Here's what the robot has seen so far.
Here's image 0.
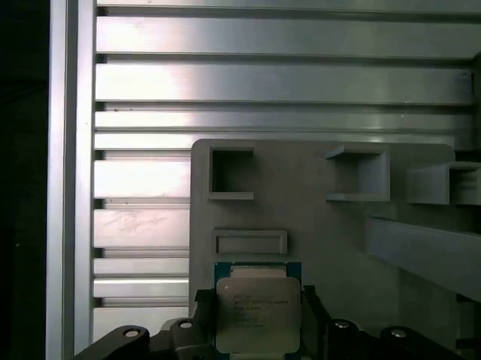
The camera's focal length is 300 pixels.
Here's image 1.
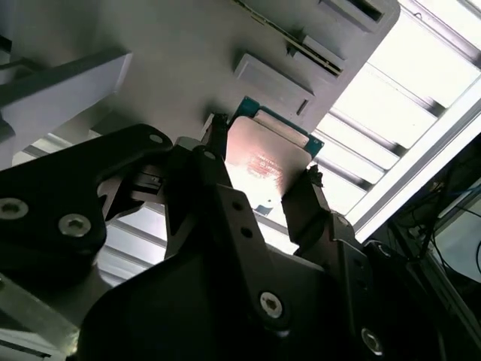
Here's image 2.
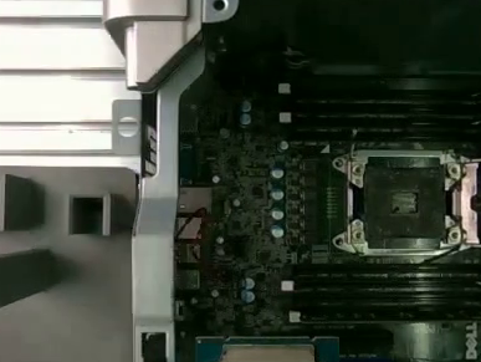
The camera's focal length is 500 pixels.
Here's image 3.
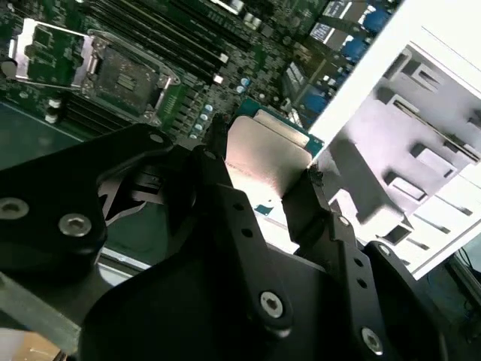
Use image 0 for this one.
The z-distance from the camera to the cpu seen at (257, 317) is 0.15 m.
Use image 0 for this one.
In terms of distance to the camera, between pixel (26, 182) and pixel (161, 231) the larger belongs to pixel (26, 182).
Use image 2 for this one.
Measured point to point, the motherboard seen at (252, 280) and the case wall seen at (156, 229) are 0.15 m apart.
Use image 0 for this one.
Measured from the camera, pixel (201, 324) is 0.11 m away.
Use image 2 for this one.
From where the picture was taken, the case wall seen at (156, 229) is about 0.20 m away.
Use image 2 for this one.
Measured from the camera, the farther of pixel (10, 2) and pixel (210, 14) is pixel (10, 2).
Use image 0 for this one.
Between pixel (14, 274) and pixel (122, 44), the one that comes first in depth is pixel (122, 44).
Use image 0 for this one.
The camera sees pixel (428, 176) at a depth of 0.22 m.
